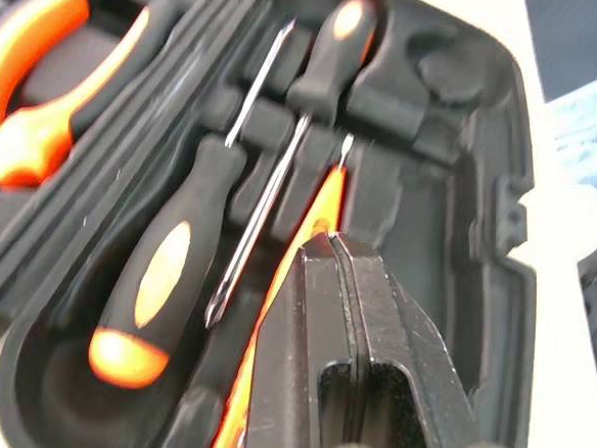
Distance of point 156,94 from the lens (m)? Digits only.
0.140

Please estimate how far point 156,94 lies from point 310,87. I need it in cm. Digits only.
5.9

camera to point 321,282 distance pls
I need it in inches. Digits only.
2.7

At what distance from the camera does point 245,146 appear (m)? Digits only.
0.147

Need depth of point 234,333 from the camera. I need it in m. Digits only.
0.116

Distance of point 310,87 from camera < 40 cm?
yes

